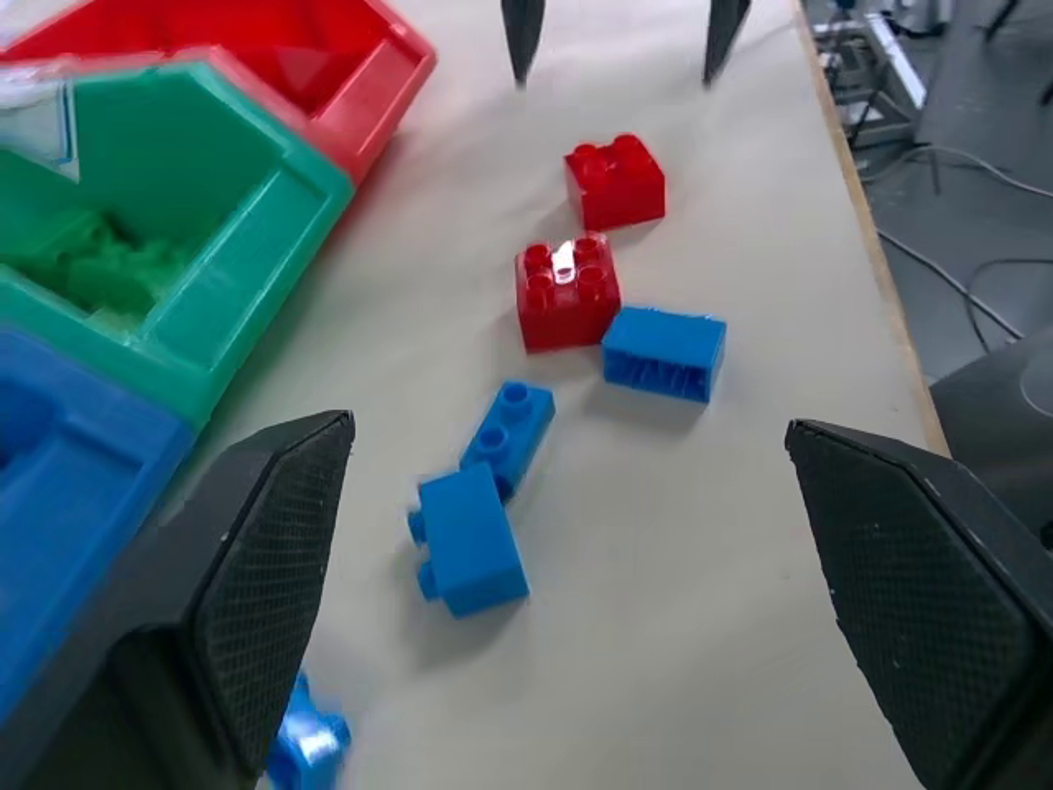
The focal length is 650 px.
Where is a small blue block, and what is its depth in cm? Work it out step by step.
Position in the image: (510, 435)
Endpoints: (483, 421), (535, 450)
Apparent span = sqrt((535 - 483)^2 + (450 - 421)^2) = 60 px
True span ≈ 1.7 cm
Distance = focal length * true span / apparent span = 650 * 1.7 / 60 = 18.4 cm
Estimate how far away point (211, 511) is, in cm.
6.6
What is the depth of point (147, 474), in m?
0.163
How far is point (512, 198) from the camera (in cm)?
27.6
